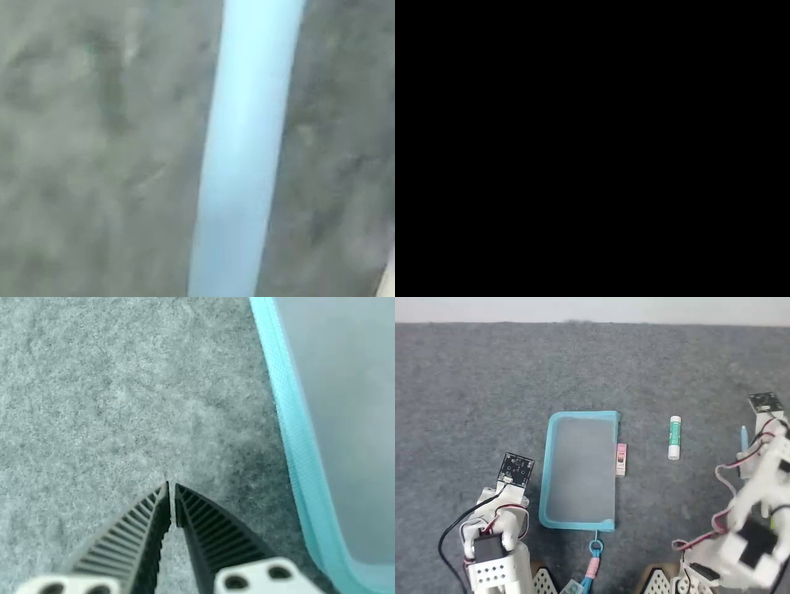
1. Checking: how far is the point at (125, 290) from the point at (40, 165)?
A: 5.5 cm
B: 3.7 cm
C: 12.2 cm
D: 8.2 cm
B
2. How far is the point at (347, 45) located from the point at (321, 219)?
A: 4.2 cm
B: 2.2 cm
A
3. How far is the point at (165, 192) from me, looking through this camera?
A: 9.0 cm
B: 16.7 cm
B
